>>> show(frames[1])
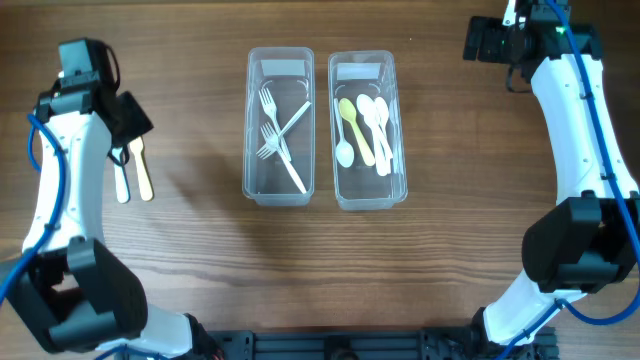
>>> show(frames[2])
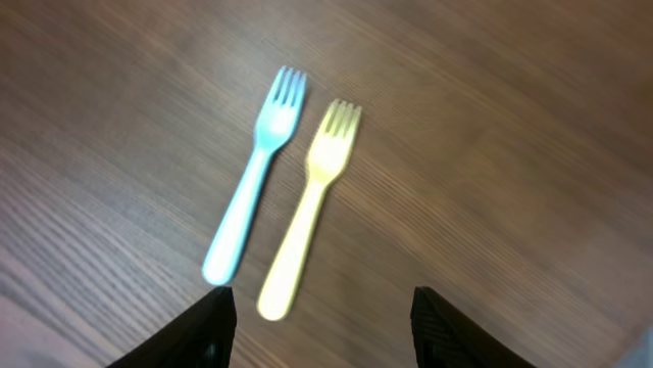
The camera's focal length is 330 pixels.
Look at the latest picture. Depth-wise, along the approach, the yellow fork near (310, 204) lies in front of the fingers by 13 centimeters.
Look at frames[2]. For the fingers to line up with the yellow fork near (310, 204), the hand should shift 1 centimeter left.
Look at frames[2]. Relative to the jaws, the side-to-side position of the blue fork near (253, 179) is 5 centimeters left.
